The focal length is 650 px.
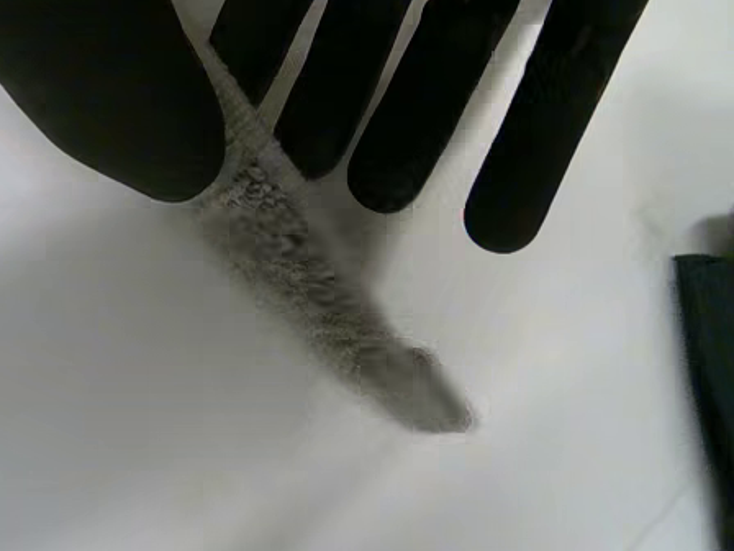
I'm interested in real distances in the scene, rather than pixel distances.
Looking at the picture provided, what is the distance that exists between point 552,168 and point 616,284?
0.23 meters

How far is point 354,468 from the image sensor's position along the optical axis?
0.24 meters

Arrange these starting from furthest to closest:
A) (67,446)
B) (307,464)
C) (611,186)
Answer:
(611,186), (307,464), (67,446)

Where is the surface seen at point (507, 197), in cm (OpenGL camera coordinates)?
(2.5, 1.4, -12.1)

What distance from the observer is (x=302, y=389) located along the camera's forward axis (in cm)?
23.3

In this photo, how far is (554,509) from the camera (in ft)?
0.91

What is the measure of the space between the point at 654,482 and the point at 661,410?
3.3cm

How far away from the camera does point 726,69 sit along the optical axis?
16.71 inches

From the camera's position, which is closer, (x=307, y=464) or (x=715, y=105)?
(x=307, y=464)

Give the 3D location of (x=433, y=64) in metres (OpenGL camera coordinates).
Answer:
(0.013, 0.042, -0.127)

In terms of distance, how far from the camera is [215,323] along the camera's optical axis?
0.727 ft

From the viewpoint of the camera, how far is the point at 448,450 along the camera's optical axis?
259mm

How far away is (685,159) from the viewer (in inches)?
14.90

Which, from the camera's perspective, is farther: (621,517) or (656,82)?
(656,82)

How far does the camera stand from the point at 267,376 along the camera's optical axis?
0.747 feet

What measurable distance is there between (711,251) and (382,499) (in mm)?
240

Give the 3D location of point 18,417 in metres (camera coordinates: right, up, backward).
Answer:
(-0.103, -0.042, -0.185)

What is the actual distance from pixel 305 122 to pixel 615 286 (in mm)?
237

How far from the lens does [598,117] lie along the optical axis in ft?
1.14

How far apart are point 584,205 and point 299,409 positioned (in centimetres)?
18.2

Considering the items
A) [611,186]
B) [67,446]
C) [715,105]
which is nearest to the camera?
[67,446]

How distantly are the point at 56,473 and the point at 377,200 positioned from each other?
0.437 ft
